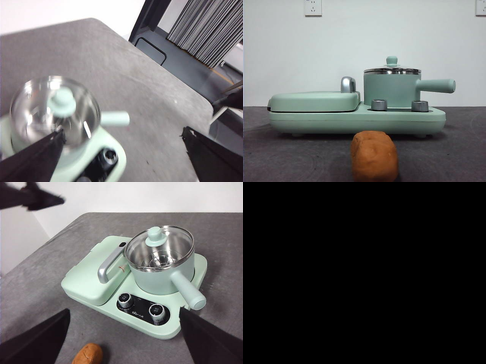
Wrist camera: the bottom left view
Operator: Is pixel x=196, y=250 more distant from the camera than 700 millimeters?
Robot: No.
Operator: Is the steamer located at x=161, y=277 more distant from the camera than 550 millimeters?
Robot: No.
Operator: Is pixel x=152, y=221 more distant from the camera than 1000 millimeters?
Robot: No.
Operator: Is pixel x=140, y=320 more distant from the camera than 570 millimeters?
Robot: No.
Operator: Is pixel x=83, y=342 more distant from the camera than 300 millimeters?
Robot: Yes.
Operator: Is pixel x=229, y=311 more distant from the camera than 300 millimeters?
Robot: Yes.
